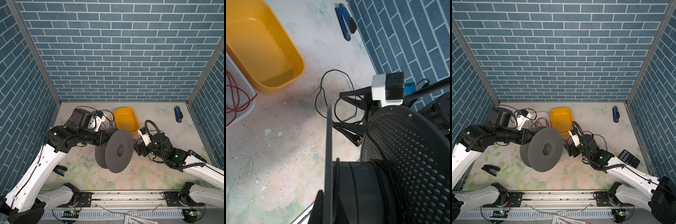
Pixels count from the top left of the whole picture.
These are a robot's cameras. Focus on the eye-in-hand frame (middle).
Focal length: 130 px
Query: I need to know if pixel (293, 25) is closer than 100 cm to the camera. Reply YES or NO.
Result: YES
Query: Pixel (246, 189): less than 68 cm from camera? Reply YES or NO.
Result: YES
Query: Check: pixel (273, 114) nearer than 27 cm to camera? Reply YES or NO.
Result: NO
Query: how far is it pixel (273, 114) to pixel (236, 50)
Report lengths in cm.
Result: Estimated: 19.8 cm.
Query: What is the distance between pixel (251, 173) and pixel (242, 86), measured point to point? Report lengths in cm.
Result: They're about 21.3 cm apart.
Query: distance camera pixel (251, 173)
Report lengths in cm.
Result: 29.9 cm from the camera.
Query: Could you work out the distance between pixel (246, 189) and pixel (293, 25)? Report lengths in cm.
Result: Approximately 53.3 cm.
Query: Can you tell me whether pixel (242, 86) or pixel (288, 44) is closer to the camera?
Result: That would be pixel (242, 86).
